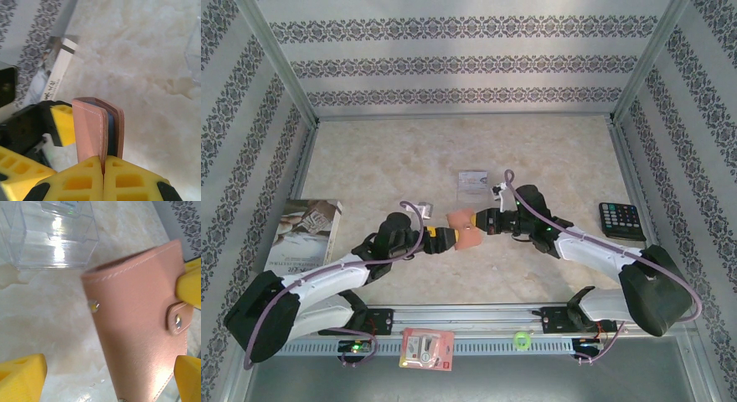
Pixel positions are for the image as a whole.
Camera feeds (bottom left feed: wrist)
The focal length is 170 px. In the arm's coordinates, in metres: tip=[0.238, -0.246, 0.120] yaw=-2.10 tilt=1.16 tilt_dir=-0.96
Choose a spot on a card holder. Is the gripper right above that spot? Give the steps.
Card holder: at (141, 323)
Spot straight below the gripper: (110, 362)
Offset right in the picture ≈ 0.006 m
Offset up in the picture ≈ 0.021 m
Picture right, in the arm's axes = (cos(yaw), sin(yaw)) = (cos(-2.10), sin(-2.10)) = (-0.505, -0.863)
Picture up, in the arm's axes = (-sin(yaw), cos(yaw)) = (0.863, -0.505)
Move = offset right * picture right + offset up * picture up = 0.006 * (-0.505, -0.863) + 0.021 * (0.863, -0.505) = (0.015, -0.016) m
Goal = tip + move = (0.238, -0.246) + (0.015, -0.016) = (0.253, -0.262) m
Length of the move = sqrt(0.015^2 + (-0.016)^2) = 0.022 m
Lined up (within 0.02 m)? 0.022 >= 0.02, so no
